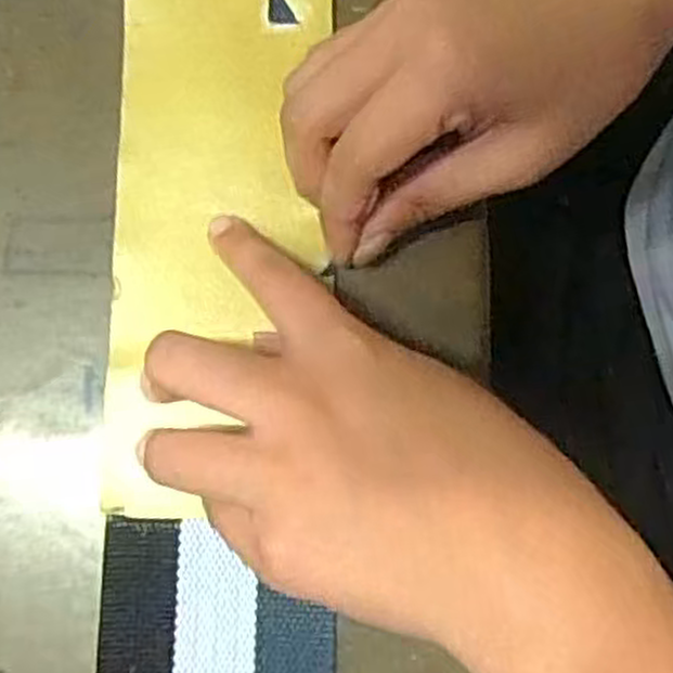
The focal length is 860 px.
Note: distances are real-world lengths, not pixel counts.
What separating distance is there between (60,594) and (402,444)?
0.443ft

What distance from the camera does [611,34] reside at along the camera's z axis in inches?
9.58

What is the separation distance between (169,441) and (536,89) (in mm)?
141

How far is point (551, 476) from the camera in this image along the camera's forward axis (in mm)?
221

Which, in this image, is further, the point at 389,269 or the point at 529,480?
the point at 389,269

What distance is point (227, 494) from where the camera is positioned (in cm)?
22.5

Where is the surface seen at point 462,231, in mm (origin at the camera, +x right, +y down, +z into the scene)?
(43, -37, 297)

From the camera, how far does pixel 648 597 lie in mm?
211

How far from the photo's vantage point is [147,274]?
292mm

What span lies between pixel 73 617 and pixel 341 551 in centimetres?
11.5

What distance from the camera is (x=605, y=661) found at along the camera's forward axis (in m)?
0.204

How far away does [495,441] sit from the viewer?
223 mm

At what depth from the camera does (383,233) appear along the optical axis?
0.903 feet

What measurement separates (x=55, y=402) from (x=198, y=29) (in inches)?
5.56

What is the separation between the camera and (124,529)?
0.926 ft

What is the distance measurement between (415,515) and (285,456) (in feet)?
0.114

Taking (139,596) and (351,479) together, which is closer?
(351,479)

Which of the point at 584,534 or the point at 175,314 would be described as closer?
the point at 584,534

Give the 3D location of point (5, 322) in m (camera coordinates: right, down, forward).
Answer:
(-0.114, -0.005, 0.289)

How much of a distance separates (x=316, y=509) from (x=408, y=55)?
124mm

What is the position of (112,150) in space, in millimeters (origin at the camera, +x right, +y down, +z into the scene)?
(-80, -67, 297)
